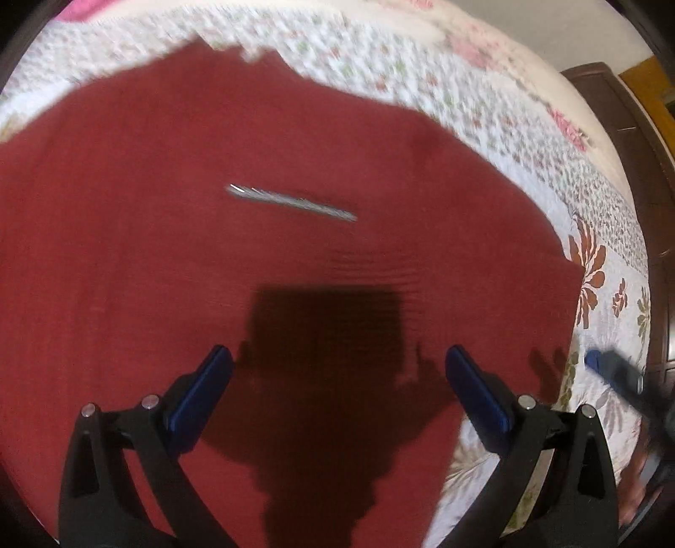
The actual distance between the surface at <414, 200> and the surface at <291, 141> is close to 0.092 metres.
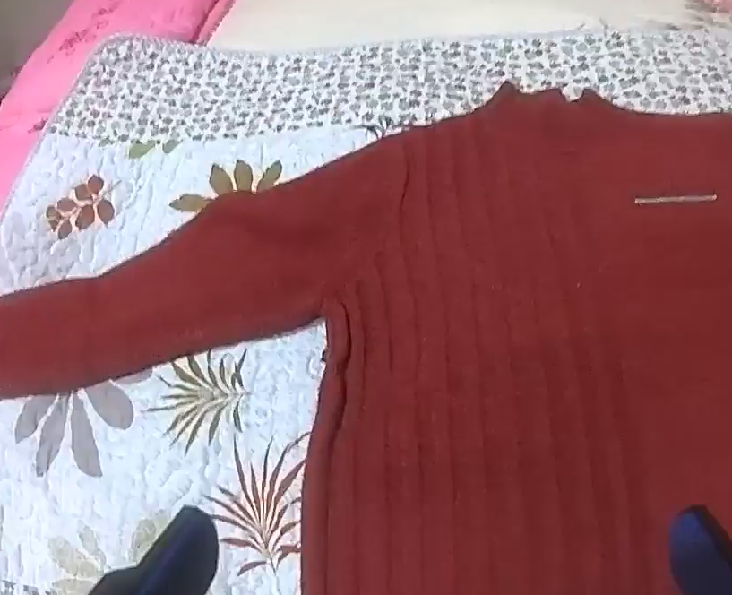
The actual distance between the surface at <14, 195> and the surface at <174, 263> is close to 0.241 metres.
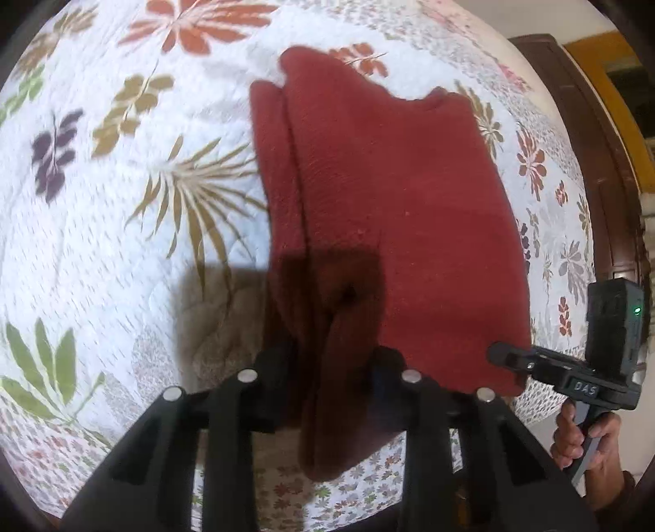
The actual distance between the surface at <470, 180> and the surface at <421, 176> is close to 0.064 metres.
